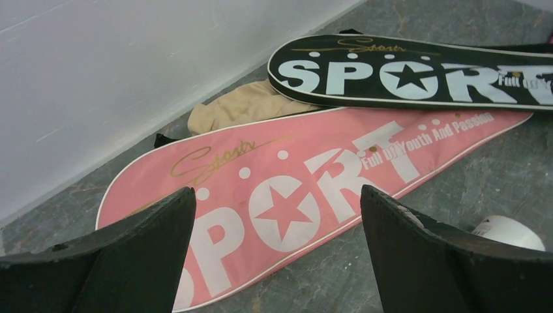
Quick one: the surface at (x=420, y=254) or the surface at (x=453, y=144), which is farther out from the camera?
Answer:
The surface at (x=453, y=144).
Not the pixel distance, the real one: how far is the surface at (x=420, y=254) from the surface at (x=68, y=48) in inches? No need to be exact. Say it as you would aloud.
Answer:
Twenty inches.
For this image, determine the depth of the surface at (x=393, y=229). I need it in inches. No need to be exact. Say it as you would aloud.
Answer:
Four inches.
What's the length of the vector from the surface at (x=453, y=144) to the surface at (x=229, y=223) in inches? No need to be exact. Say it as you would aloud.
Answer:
Fourteen inches.
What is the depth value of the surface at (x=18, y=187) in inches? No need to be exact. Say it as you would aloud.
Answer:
Nineteen inches.
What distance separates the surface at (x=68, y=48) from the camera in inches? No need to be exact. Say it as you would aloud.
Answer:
Sixteen inches.
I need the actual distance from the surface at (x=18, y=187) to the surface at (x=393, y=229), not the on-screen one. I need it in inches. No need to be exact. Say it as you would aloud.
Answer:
Twenty-four inches.
